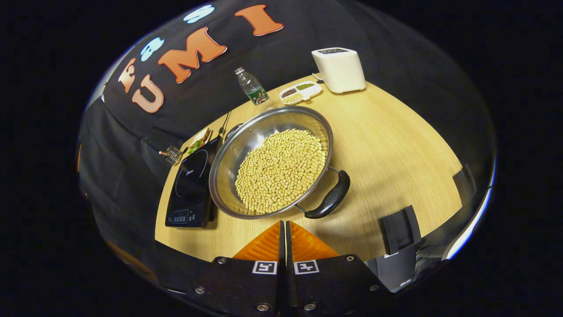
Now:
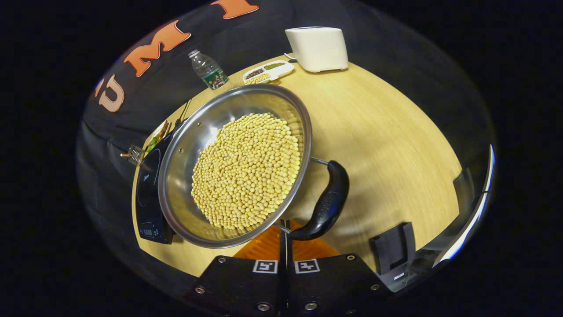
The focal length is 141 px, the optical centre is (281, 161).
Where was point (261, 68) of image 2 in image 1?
[294, 88]
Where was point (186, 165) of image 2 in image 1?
[236, 160]
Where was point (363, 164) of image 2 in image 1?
[373, 163]
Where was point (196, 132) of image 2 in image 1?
[248, 137]
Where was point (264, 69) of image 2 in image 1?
[296, 89]
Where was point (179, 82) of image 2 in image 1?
[219, 94]
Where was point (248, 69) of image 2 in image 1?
[282, 87]
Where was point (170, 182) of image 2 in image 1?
[222, 170]
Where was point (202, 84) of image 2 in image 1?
[245, 98]
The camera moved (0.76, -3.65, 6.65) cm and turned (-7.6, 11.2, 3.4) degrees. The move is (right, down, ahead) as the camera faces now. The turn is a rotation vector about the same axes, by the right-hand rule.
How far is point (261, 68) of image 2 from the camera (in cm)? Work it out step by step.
Same point in image 1: (294, 88)
Lens distortion: too large to triangulate
Estimated depth: about 35.3 cm
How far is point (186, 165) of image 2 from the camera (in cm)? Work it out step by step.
Same point in image 1: (236, 160)
Lens distortion: too large to triangulate
Estimated depth: about 21.5 cm
